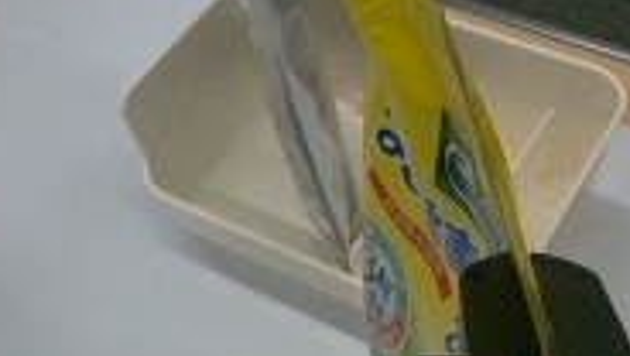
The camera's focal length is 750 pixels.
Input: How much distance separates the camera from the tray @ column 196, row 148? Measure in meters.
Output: I'd say 0.457 m.
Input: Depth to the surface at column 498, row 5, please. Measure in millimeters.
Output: Close to 1436 mm.
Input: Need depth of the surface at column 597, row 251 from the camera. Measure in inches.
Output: The surface at column 597, row 251 sits about 15.5 in away.
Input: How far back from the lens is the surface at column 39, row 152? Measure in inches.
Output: Close to 20.6 in.
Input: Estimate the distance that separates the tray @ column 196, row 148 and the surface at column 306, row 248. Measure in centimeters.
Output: My estimate is 8.8 cm.
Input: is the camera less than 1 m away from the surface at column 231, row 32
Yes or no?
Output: yes
